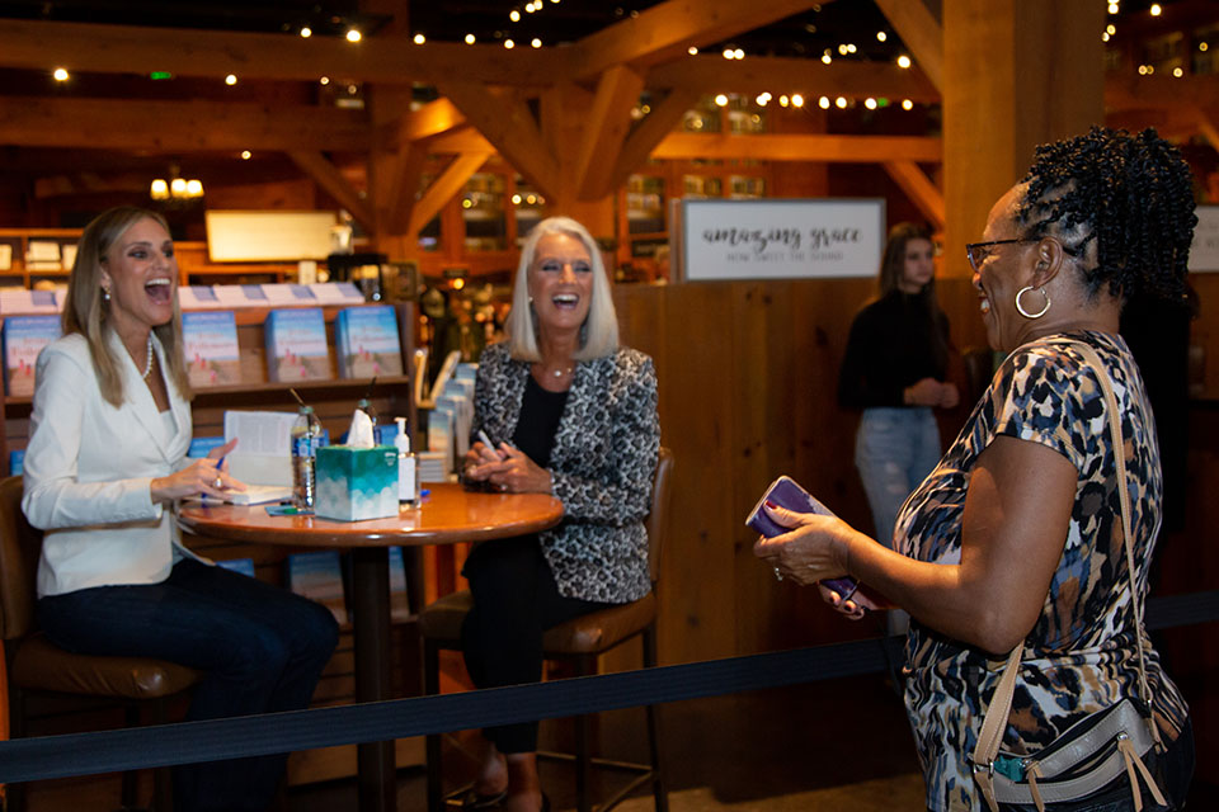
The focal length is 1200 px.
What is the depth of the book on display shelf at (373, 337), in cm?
381.6
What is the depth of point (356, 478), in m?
2.408
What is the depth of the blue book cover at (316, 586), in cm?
381.1
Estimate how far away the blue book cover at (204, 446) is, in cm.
361.1
